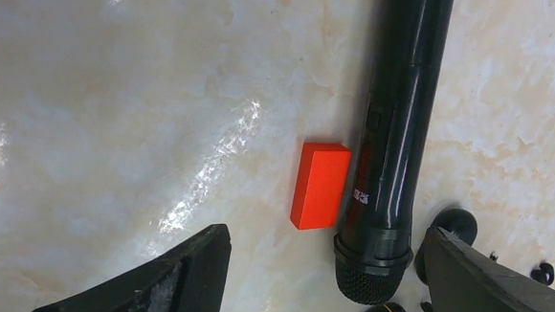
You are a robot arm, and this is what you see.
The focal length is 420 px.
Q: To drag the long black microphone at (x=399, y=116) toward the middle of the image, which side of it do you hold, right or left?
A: Left.
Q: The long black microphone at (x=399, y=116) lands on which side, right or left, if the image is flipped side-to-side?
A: Left.
